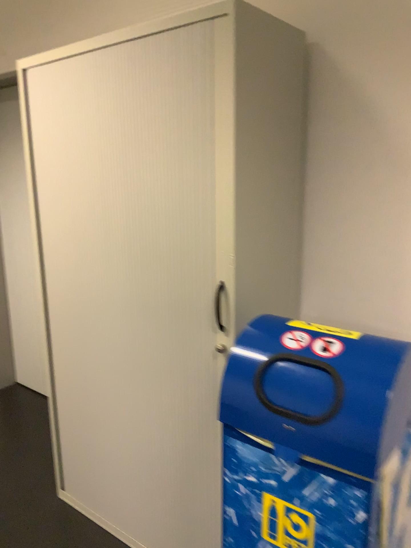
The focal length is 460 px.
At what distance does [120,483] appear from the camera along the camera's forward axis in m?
1.80

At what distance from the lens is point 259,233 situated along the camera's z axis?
1407 mm

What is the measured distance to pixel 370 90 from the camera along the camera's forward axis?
138 cm

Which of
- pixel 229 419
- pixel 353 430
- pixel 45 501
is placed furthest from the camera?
pixel 45 501

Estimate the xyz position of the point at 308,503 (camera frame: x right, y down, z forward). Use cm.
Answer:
(23, 51, 99)

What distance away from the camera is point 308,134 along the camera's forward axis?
1.52 m

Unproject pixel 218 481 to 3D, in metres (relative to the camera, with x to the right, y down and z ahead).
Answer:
(0.04, 0.66, 1.42)

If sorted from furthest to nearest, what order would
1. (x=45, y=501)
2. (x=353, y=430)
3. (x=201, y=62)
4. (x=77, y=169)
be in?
(x=45, y=501)
(x=77, y=169)
(x=201, y=62)
(x=353, y=430)

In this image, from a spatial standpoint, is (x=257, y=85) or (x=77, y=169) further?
(x=77, y=169)

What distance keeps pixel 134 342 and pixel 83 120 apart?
0.78 metres

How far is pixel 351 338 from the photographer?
103cm

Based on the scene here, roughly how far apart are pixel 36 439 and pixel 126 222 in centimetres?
166

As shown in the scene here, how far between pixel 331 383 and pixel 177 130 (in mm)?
809

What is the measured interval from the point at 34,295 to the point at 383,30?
7.71 ft

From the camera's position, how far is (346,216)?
4.90ft

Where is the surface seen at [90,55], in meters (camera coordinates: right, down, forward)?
(-0.37, -0.69, 1.48)

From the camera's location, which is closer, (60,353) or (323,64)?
(323,64)

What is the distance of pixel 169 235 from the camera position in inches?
55.4

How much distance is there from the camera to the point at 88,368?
5.90 feet

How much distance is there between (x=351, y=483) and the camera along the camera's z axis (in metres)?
0.92

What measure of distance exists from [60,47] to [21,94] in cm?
26

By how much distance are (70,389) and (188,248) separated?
933 mm

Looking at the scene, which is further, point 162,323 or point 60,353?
point 60,353
